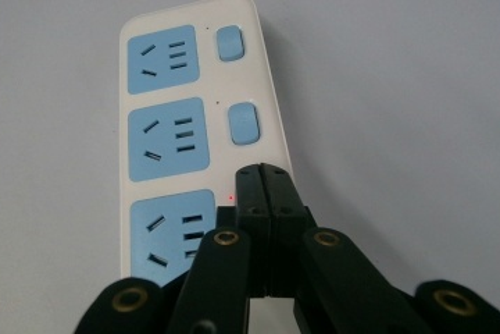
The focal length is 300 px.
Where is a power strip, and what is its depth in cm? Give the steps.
Position in the image: (202, 124)
Opposite edges: (119, 143), (284, 141)
Span in pixels = sqrt((284 - 119)**2 + (143 - 141)**2) = 165 px
Actual span ~ 7.0 cm
Depth = focal length * actual span / span in pixels = 300 * 7.0 / 165 = 12.7 cm
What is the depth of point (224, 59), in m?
0.135
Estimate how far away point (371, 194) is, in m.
0.134
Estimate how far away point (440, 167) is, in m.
0.132
